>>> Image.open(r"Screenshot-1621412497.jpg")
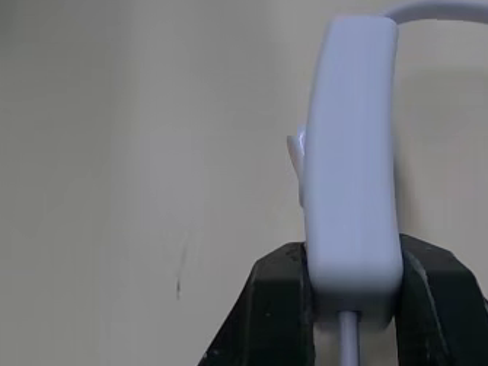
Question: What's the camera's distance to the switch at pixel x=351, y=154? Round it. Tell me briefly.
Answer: 9 centimeters from the camera.

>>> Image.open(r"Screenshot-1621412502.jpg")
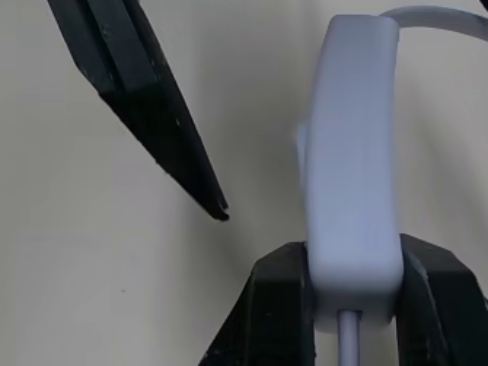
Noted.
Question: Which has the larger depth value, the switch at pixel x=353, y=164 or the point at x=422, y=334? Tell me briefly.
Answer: The switch at pixel x=353, y=164 is the farther one.

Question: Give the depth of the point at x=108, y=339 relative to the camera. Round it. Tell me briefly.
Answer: Depth: 17 centimeters.

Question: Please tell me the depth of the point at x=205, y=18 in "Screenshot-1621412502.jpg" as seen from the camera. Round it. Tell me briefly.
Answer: About 26 centimeters from the camera.

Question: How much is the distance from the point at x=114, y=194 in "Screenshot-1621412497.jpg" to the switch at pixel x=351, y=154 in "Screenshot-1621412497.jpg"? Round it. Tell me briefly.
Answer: Estimated: 7 centimeters.

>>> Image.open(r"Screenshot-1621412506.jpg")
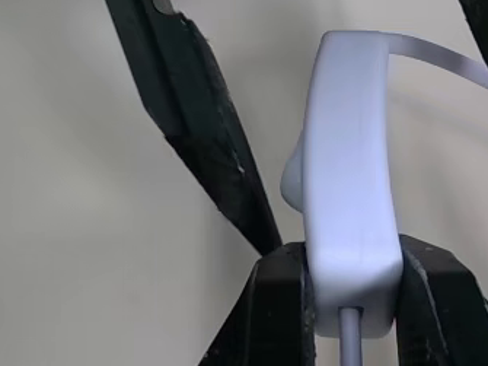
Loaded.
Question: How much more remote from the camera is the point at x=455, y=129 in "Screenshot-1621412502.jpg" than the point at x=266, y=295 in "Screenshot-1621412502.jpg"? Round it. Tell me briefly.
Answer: Around 15 centimeters deeper.

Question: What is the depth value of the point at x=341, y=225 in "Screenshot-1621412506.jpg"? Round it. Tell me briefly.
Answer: I'd say 8 centimeters.

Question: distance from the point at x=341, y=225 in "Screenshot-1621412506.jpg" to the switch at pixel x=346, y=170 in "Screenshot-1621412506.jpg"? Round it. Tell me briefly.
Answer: Close to 1 centimeter.

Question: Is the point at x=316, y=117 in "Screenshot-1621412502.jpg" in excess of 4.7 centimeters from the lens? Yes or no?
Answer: yes

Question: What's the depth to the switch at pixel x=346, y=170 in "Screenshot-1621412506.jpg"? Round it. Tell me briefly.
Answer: Its depth is about 9 centimeters.

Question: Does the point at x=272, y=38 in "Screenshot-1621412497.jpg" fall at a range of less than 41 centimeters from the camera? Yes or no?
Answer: yes

